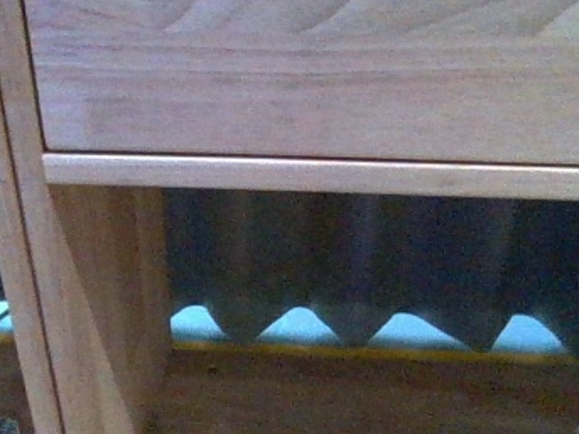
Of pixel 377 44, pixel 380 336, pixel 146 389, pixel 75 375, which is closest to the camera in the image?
pixel 377 44

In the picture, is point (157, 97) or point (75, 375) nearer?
point (157, 97)

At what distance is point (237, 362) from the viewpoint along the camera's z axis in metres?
0.820

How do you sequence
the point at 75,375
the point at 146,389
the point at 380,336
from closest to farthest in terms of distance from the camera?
1. the point at 75,375
2. the point at 146,389
3. the point at 380,336

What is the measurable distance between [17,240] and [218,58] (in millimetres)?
161

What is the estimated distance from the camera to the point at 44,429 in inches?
17.95

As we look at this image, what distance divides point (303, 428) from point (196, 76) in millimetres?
478

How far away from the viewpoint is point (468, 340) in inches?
33.07

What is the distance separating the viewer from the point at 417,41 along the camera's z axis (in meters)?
0.330

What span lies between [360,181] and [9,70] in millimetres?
190

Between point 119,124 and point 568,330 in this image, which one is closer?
point 119,124

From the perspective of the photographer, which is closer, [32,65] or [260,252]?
[32,65]

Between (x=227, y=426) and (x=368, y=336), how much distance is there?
0.731 feet

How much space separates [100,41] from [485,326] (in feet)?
2.029

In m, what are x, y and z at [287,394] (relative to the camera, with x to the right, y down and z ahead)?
(-0.002, 0.207, 0.772)

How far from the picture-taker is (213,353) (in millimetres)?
833

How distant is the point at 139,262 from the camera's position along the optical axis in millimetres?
630

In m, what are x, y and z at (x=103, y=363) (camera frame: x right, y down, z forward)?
(-0.145, 0.114, 0.508)

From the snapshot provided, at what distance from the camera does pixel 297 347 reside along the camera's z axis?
0.856 m

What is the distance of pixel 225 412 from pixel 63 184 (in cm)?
40.8

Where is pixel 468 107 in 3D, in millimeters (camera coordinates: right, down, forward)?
(87, -53, 344)

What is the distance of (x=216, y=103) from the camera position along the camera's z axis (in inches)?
13.78

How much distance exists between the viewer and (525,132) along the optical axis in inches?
13.71
